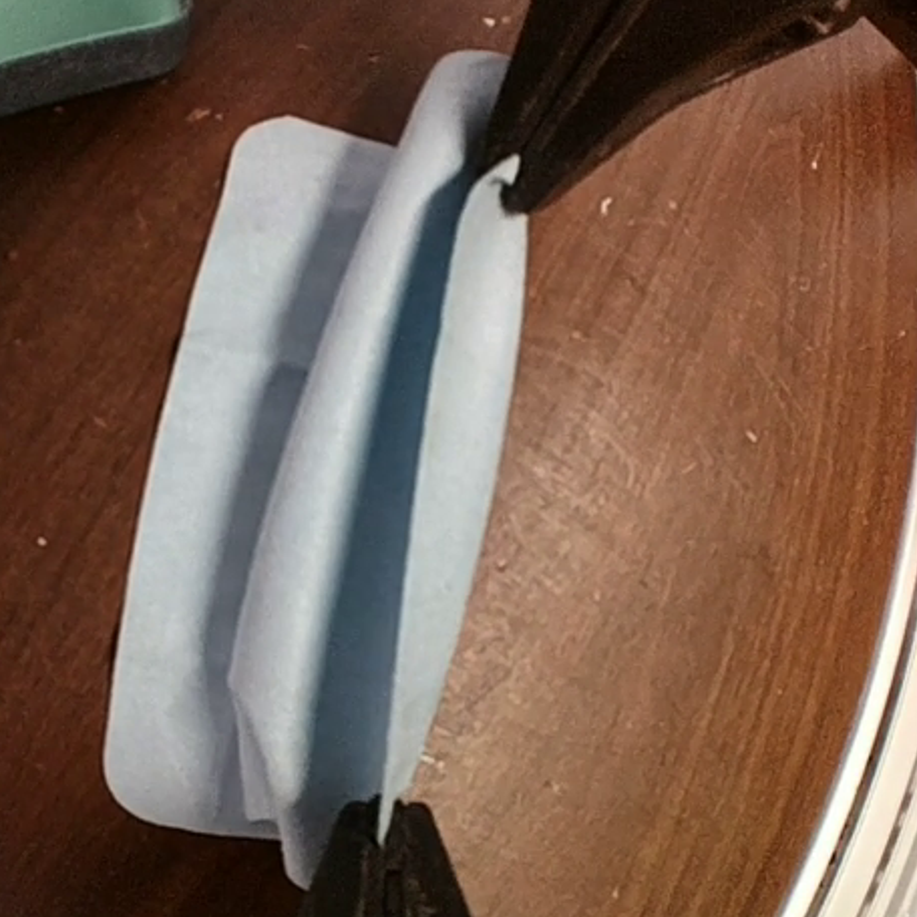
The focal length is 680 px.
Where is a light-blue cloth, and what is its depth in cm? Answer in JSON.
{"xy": [330, 441], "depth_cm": 10.2}
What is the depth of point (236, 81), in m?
0.126
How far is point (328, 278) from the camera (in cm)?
12.4
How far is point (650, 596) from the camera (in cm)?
13.3
